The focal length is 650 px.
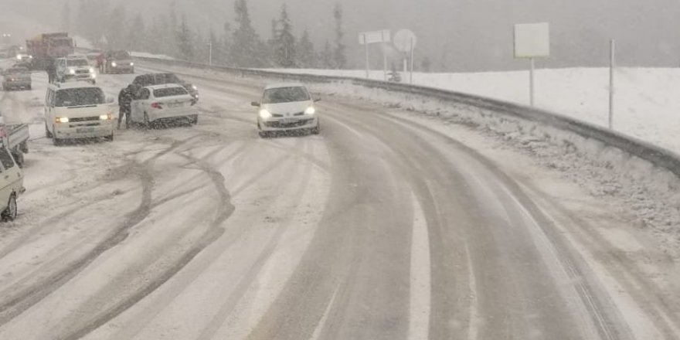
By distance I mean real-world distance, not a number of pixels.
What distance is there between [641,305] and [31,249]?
26.0 feet

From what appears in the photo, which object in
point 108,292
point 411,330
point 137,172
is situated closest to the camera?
point 411,330

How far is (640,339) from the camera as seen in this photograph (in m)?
5.81

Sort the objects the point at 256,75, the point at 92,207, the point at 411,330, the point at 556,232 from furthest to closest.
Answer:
the point at 256,75 → the point at 92,207 → the point at 556,232 → the point at 411,330

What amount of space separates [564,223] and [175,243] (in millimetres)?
5678

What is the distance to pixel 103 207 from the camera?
1175 cm

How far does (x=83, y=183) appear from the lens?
14.1 meters

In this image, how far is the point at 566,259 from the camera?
8.00 meters

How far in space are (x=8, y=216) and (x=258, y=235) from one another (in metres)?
4.58

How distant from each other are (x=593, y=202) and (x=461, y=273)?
4.28 metres

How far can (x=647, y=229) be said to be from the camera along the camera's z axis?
911 cm

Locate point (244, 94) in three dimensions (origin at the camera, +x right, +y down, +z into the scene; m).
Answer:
(-4.99, -3.94, 33.94)

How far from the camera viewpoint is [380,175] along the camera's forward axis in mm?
13469

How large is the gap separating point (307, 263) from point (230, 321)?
6.16ft

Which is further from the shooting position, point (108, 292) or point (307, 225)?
point (307, 225)

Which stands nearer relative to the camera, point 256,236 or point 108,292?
point 108,292

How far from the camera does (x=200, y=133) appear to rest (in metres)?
21.2

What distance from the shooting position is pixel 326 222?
10.1m

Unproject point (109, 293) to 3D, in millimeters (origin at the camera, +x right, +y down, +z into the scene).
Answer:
(-2620, 1400, 7375)

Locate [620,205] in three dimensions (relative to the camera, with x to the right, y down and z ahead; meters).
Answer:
(4.52, 0.58, 10.44)

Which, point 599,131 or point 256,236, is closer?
point 256,236

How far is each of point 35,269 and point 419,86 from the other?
19470 mm

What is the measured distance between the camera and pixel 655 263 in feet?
25.4
